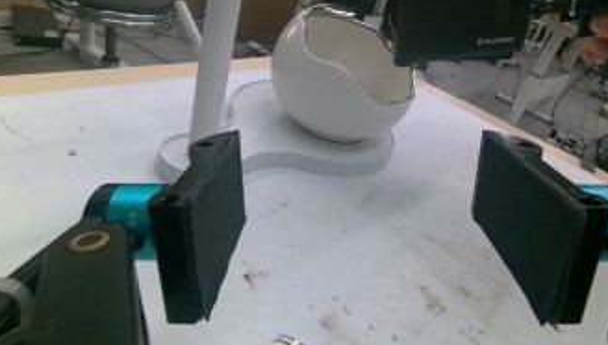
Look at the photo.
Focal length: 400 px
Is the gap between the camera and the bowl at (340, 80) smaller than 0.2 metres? nope
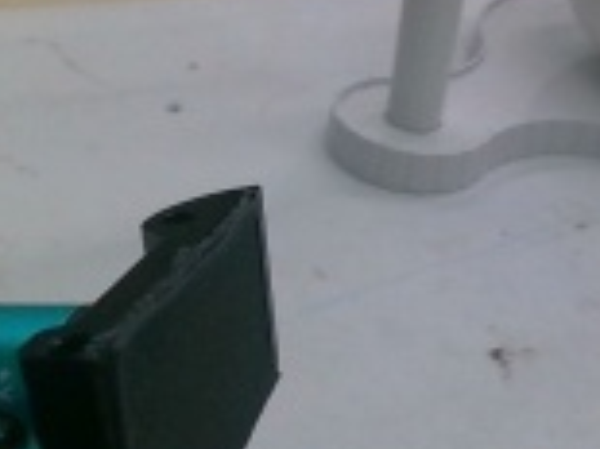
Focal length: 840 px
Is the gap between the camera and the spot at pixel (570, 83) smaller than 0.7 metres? yep
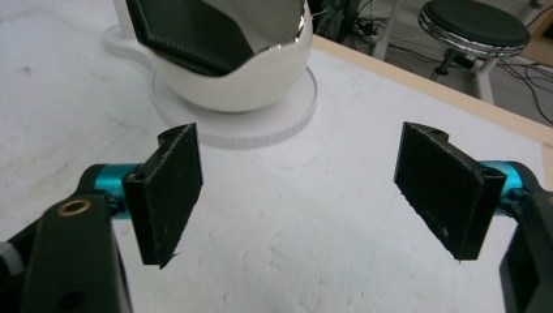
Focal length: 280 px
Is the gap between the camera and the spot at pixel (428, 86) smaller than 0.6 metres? yep
